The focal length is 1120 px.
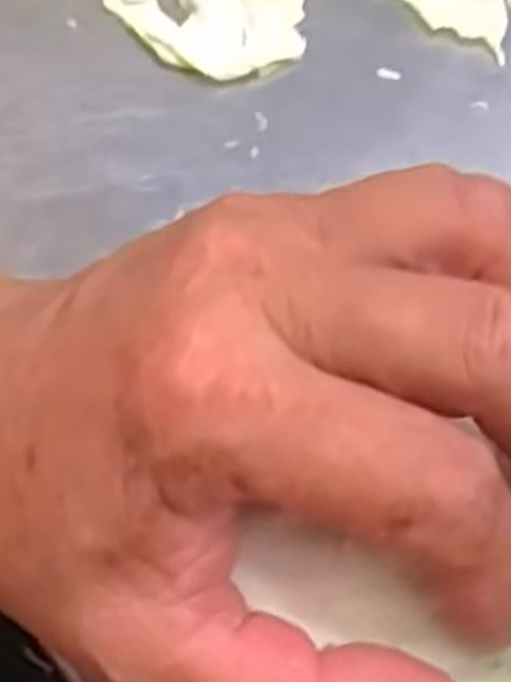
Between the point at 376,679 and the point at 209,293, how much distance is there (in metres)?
0.07

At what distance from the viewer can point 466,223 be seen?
18.6cm

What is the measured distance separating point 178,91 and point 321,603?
0.586 ft

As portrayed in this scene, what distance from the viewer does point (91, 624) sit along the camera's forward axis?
0.19 meters

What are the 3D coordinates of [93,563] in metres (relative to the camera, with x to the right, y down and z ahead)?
(-0.026, 0.036, 0.187)

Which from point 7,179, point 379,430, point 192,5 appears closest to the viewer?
point 379,430

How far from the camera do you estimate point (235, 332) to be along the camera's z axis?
172 mm

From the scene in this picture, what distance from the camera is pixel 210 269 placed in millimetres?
179

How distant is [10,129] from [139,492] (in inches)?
6.64

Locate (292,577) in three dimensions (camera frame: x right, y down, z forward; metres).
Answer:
(0.007, 0.041, 0.201)

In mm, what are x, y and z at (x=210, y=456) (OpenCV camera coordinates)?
(-7, 17, 170)

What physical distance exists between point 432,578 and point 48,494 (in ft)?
0.23

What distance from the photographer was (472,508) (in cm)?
17.0

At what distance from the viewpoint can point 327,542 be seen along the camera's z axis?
0.20m

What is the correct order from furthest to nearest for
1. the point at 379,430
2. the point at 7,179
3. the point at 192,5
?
the point at 192,5, the point at 7,179, the point at 379,430

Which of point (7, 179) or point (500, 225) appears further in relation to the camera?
point (7, 179)

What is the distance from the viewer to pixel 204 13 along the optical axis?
0.35m

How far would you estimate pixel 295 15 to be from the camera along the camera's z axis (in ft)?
1.16

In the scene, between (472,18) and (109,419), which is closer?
(109,419)

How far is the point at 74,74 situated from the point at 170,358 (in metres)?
0.18

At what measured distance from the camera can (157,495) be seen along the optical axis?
17.8cm

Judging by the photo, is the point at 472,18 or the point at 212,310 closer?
the point at 212,310

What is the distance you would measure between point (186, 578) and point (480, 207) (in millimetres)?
79
